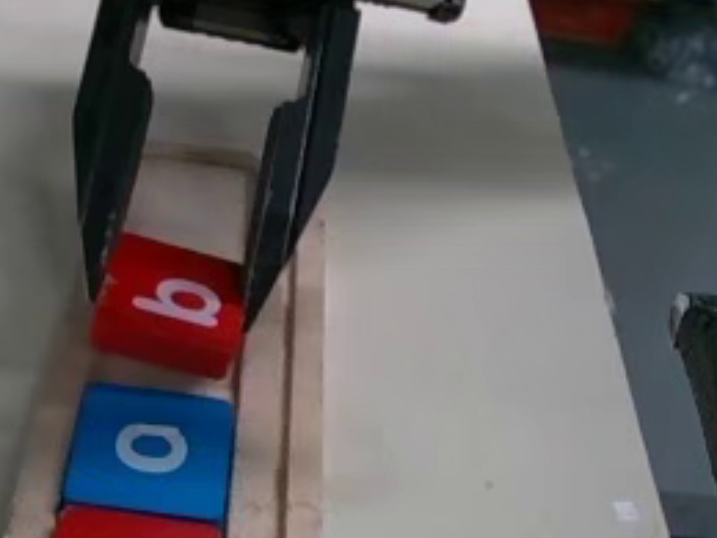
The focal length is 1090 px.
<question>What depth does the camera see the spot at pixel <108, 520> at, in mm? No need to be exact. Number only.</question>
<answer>215</answer>
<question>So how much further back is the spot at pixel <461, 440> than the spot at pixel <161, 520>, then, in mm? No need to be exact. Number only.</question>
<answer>47</answer>
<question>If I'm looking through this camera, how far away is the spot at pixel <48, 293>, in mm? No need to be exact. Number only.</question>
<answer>269</answer>
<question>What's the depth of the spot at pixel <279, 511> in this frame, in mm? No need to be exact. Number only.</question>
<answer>233</answer>
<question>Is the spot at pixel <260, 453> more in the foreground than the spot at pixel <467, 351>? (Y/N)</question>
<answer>Y</answer>
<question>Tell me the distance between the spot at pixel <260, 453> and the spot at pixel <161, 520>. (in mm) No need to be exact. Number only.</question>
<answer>31</answer>
